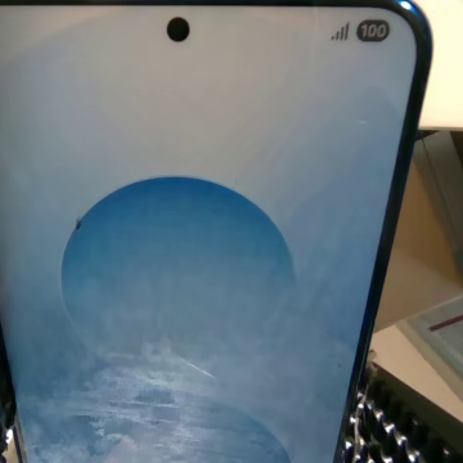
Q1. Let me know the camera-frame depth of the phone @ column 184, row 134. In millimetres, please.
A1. It's about 70 millimetres away.

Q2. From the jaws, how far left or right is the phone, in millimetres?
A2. Best guess: 1 millimetre right.

